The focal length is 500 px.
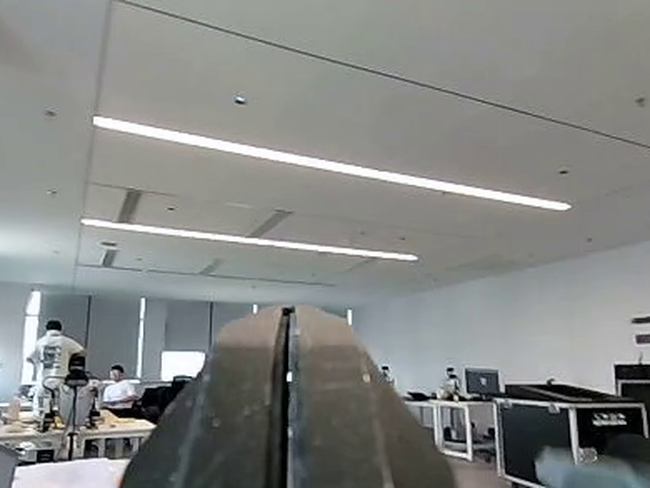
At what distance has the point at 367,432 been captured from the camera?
6.1cm

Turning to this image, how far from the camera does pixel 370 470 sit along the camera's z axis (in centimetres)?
5.7

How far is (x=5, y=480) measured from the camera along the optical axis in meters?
0.792

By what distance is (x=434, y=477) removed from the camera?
0.191 ft

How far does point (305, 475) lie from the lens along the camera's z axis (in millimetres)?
56

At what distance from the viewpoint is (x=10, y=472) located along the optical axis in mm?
792

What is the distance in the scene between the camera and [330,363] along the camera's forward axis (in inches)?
2.73

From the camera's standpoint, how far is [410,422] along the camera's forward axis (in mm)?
63

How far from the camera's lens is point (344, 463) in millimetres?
57
